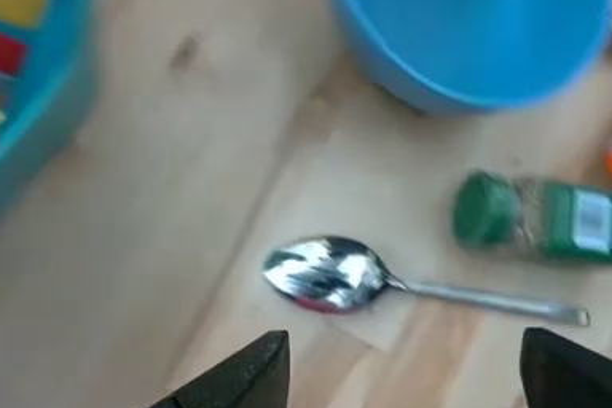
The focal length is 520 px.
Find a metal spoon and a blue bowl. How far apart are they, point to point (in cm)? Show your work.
Metal spoon: pixel (327, 271), depth ≈ 27.4 cm
Blue bowl: pixel (472, 39), depth ≈ 30.2 cm
Offset in the image plane ≈ 16.0 cm
Depth offset = 30.2 - 27.4 = 2.8 cm
Straight-line distance = √(offset in the image plane² + depth offset²) = √(16.0² + 2.8²) = 16.2 cm
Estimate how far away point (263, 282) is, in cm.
27.0
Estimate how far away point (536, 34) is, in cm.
28.8
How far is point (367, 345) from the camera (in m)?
0.285
